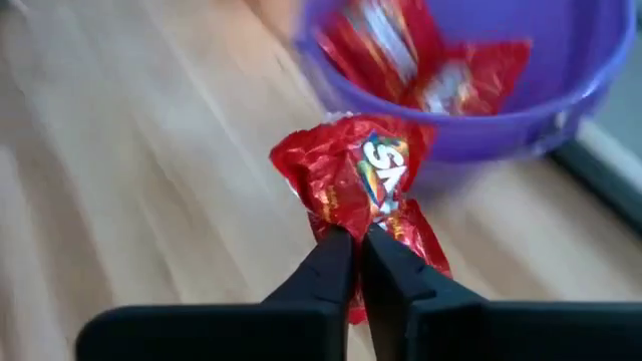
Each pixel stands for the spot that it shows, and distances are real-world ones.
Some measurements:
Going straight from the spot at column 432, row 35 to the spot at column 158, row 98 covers 23.9 cm.
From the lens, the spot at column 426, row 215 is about 22.9 cm away.
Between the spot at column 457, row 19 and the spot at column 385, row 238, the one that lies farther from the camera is the spot at column 457, row 19.
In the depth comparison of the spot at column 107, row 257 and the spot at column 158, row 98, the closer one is the spot at column 107, row 257.
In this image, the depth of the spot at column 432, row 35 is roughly 19.5 cm.
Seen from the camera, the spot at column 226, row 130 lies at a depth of 27.4 cm.
